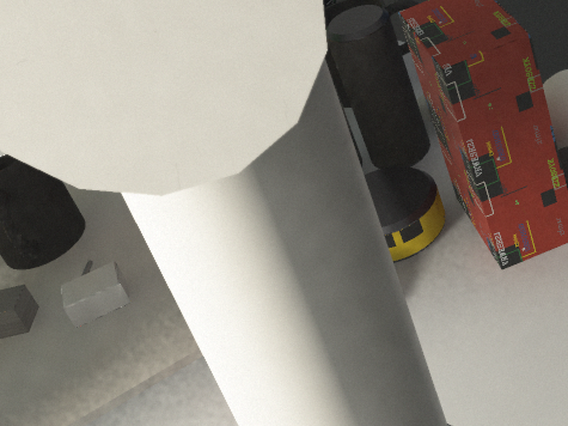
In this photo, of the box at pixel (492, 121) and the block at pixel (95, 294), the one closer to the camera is the box.
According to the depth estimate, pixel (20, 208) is 35.8in from the camera.
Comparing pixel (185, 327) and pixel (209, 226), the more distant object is pixel (185, 327).
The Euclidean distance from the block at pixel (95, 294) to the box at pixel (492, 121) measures 13.8in.
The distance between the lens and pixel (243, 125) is 10.1in.
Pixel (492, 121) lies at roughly 26.3in from the camera.
